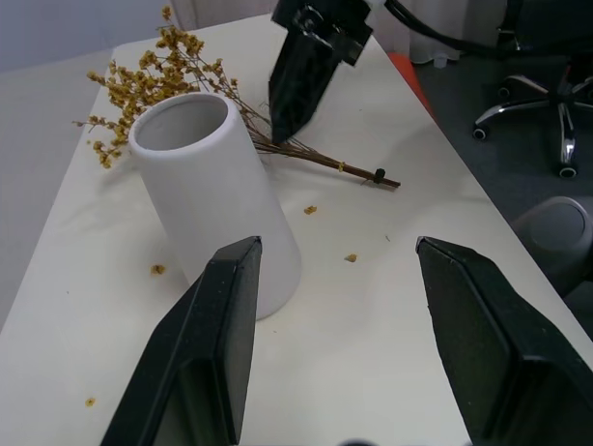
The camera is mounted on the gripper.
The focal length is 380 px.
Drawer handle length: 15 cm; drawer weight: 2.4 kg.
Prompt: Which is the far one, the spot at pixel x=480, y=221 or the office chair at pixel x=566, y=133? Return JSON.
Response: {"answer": "office chair at pixel x=566, y=133"}

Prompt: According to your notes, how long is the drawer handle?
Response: 15 cm.

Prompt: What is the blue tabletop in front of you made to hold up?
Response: The tabletop is white, not blue.

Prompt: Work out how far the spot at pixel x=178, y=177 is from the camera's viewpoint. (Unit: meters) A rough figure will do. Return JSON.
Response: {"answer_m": 0.17}

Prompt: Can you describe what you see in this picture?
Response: A white vase stands on a table beside a bunch of dried yellow flowers, with black gripper parts in view and a wheeled chair base on the dark floor.

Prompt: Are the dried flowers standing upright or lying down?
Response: Lying down.

